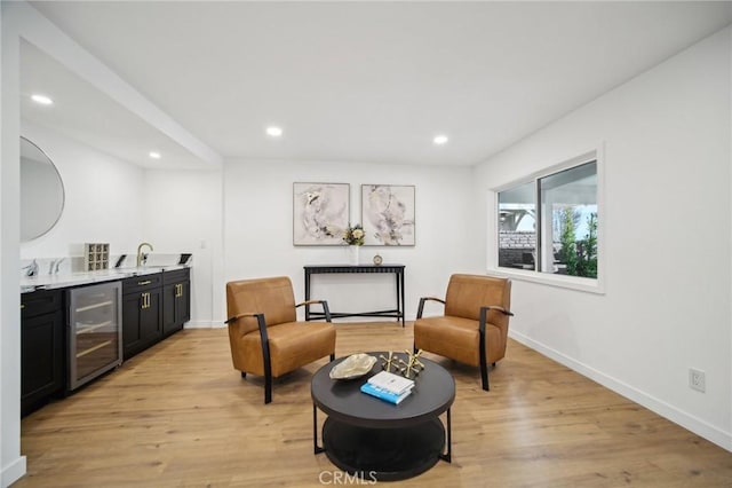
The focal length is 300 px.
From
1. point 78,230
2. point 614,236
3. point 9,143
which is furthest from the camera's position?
point 78,230

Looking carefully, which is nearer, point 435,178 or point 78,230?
point 78,230

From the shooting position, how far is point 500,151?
392cm

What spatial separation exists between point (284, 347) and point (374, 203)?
106 inches

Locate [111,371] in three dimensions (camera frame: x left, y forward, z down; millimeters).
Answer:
(2319, 2707, 1162)

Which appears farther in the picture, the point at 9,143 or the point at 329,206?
the point at 329,206

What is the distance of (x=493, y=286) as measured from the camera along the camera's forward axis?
2.79 m

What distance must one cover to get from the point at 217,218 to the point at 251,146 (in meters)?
1.16

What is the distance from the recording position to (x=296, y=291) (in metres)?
4.30

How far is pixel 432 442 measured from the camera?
1.67m

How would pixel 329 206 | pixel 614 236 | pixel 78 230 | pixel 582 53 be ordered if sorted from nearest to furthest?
1. pixel 582 53
2. pixel 614 236
3. pixel 78 230
4. pixel 329 206

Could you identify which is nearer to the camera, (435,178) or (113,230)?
(113,230)

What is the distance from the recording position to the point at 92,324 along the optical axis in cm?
244

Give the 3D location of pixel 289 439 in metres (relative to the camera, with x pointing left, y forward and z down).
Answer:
(0.46, 1.78, 1.17)

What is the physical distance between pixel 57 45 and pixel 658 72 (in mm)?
3816

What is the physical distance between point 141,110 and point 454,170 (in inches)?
155

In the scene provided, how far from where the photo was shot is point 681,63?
1924 millimetres

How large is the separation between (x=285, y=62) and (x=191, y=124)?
162cm

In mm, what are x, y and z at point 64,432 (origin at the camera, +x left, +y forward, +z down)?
(1869, 1842, 1167)

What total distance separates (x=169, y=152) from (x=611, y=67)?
4.16m

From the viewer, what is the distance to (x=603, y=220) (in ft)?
8.02

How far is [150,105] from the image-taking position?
2564mm

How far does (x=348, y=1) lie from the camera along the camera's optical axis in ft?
4.98
